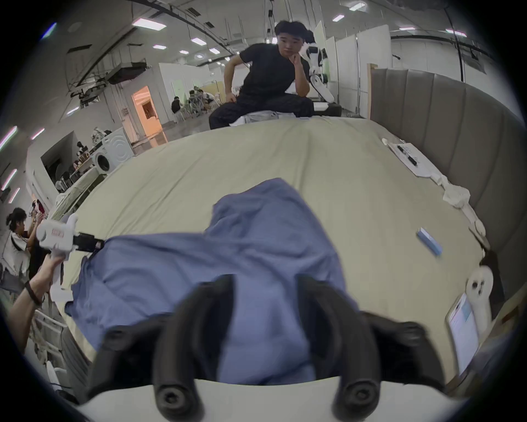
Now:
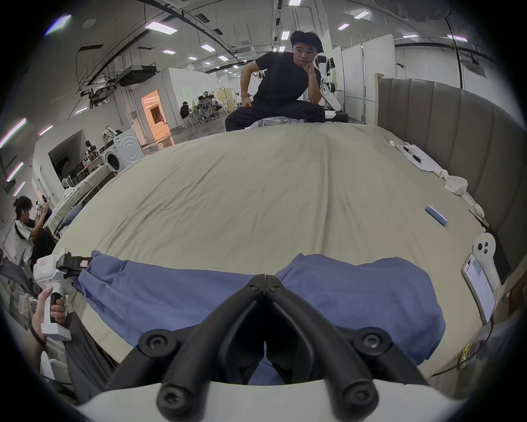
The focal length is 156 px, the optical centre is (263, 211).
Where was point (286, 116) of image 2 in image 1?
[273, 110]
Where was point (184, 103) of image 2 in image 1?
[176, 98]
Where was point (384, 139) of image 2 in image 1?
[376, 136]
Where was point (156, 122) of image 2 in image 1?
[148, 117]
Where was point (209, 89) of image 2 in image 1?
[201, 83]
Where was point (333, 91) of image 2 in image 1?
[325, 82]
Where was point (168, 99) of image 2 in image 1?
[159, 94]
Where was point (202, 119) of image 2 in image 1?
[194, 113]
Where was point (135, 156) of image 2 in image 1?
[124, 156]
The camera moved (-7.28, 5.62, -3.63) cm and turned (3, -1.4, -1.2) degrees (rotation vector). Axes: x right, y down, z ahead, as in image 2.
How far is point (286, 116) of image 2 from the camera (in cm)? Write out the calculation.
In image 1: (273, 110)
Lens distortion: too large to triangulate
Depth by eye ≈ 117.8 cm
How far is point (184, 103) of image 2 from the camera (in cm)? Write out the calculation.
In image 1: (176, 98)
Lens distortion: too large to triangulate
Depth by eye ≈ 487.8 cm
